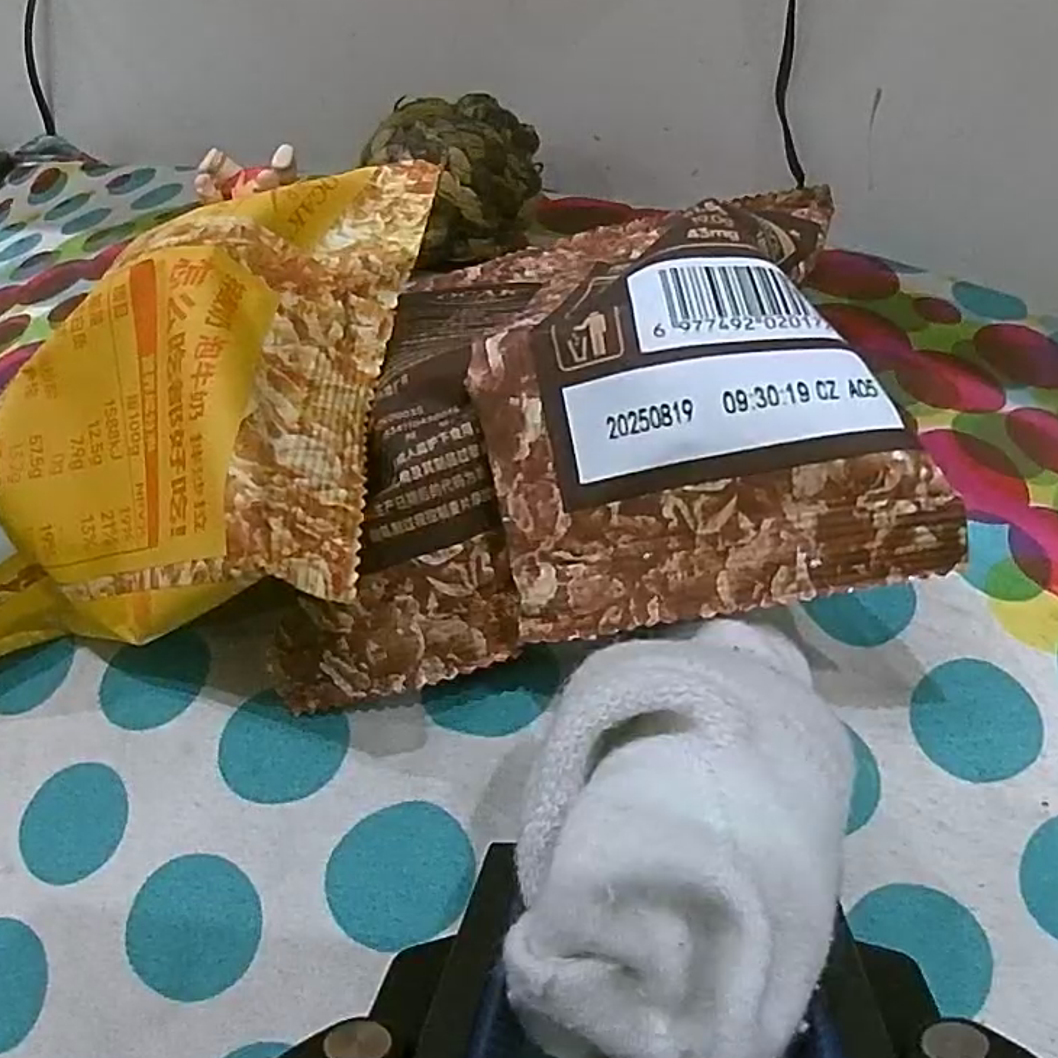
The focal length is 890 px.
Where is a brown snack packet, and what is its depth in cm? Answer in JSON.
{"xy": [693, 452], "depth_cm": 12.5}
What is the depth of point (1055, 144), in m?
0.21
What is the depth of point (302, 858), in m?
0.13
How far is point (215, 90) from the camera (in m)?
0.30
